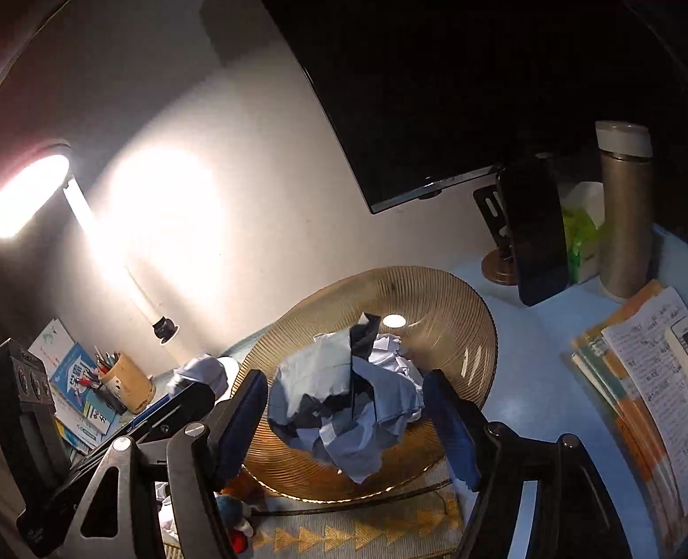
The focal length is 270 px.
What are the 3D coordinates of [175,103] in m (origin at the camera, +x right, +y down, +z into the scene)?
(-0.234, -0.255, 0.270)

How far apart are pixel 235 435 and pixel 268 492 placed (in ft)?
0.722

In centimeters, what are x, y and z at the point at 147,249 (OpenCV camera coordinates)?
(-32.6, -5.7, 36.7)

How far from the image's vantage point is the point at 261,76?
27.0 cm

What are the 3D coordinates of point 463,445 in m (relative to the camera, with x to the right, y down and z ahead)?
(0.037, 0.050, 0.067)

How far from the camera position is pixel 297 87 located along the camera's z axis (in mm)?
281

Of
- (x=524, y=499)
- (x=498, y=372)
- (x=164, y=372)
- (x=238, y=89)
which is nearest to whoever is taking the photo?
(x=524, y=499)

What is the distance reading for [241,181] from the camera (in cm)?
33.6

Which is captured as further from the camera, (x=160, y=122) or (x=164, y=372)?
(x=164, y=372)

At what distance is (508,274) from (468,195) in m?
0.124

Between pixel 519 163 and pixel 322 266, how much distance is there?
29.6 cm

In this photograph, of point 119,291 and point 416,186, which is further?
point 119,291

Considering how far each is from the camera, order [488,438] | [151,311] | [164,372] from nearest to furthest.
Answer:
1. [488,438]
2. [151,311]
3. [164,372]

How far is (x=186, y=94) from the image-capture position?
10.51 inches

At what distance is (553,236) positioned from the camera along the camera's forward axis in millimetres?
242

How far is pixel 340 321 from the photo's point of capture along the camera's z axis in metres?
0.354

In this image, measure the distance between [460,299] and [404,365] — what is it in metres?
0.084

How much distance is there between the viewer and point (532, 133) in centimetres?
19.7

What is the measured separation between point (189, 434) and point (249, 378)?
0.042 metres

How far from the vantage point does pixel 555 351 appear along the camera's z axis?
0.210 metres

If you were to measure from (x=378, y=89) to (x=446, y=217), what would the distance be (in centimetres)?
22.0

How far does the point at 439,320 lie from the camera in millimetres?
277

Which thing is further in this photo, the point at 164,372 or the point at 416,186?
the point at 164,372
